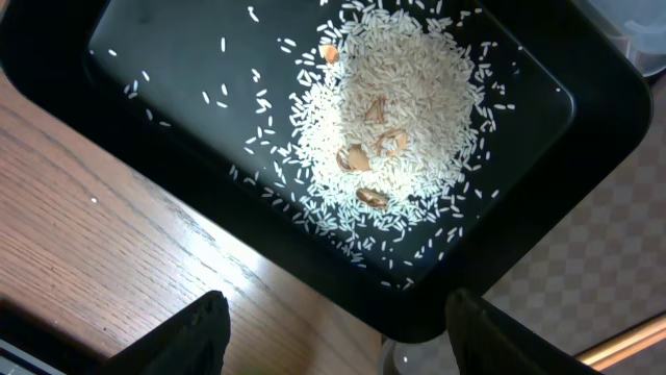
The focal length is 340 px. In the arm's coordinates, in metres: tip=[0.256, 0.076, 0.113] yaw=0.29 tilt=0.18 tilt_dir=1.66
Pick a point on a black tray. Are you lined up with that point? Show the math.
Black tray: pixel (584, 123)
Going straight down, the gripper lands at: (327, 188)
Offset right in the image ≈ 0.150 m
Offset up in the image ≈ 0.043 m
Image right, in the arm's axes = (cos(yaw), sin(yaw)) = (cos(0.29), sin(0.29)) = (0.958, 0.286)
Image up, in the arm's axes = (-sin(yaw), cos(yaw)) = (-0.286, 0.958)
Move = offset right × image right + offset up × image up = 0.150 × (0.958, 0.286) + 0.043 × (-0.286, 0.958) = (0.131, 0.084) m
Goal = tip + move = (0.256, 0.076) + (0.131, 0.084) = (0.387, 0.160) m
Length of the move = √(0.131² + 0.084²) = 0.156 m
Lined up (within 0.02 m)? 0.156 ≥ 0.02, so no
